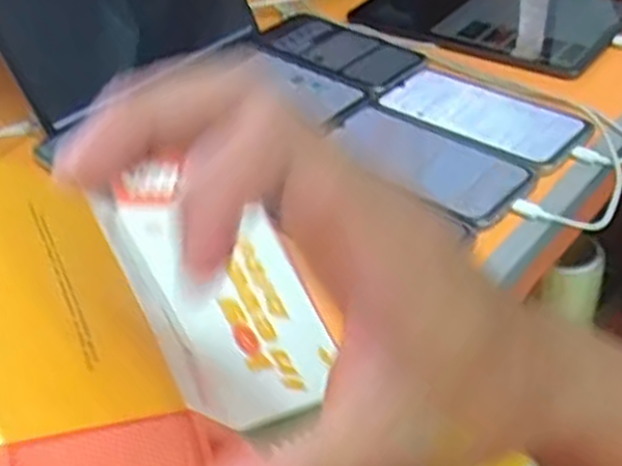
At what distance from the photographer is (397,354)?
7.53 inches

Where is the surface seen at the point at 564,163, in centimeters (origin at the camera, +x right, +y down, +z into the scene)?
(19.3, -5.3, 62.0)

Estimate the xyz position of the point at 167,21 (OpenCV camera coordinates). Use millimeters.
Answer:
(-135, -200, 770)

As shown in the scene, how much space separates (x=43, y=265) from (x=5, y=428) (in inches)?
2.23

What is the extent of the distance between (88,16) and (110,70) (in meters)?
0.050

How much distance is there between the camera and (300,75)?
0.732 metres

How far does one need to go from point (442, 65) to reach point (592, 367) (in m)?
0.543

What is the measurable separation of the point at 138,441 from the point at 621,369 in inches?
5.94

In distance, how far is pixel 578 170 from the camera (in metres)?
0.618

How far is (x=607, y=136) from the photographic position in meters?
0.630

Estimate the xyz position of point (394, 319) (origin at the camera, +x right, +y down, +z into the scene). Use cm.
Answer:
(2.0, 2.0, 19.0)

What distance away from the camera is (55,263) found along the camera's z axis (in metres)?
0.245

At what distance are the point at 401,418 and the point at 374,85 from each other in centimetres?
55.9

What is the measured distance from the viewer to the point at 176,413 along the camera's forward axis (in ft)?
0.867

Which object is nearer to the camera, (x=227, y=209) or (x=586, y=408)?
(x=227, y=209)

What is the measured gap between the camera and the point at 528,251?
1.939 ft

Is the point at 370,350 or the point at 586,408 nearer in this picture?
the point at 370,350

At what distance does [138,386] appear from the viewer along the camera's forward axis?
25.3 cm

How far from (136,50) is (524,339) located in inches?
24.15

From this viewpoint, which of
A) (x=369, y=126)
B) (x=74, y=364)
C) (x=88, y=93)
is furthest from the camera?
(x=88, y=93)

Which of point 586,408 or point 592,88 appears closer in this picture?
point 586,408

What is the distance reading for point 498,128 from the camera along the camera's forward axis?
25.17 inches

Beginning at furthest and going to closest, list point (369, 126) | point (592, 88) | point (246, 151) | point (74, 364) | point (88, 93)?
point (592, 88) > point (88, 93) > point (369, 126) > point (74, 364) > point (246, 151)
